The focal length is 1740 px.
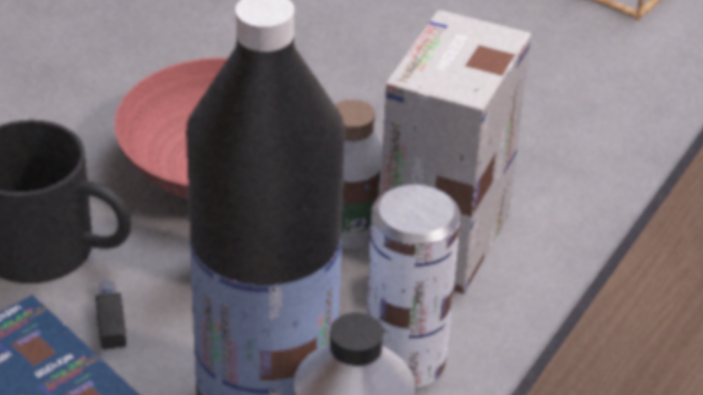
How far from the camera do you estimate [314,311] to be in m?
1.004

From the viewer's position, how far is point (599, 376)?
2.396m

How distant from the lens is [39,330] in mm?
1132

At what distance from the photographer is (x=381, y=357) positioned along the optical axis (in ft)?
3.214

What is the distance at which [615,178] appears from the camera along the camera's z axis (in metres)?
1.300

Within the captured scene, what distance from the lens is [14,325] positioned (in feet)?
3.723

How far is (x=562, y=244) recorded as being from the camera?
1243mm

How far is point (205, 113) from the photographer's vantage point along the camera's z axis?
936 millimetres
